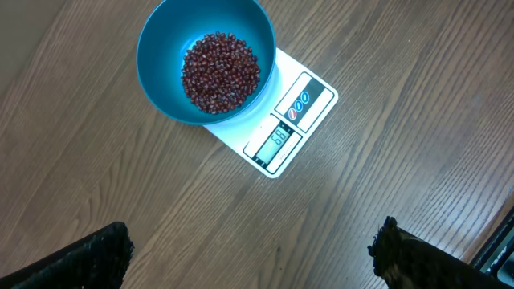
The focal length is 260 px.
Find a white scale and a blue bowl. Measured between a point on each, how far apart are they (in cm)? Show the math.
White scale: pixel (267, 133), depth: about 36.4 cm
Blue bowl: pixel (186, 19), depth: about 34.0 cm
Difference across the image: about 18.2 cm
Depth difference = 36.4 - 34.0 = 2.4 cm
Total distance = sqrt(difference across the image^2 + depth difference^2) = sqrt(18.2^2 + 2.4^2) = 18.4 cm
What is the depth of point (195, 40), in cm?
36.5
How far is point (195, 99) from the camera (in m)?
0.35
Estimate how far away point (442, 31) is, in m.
0.36
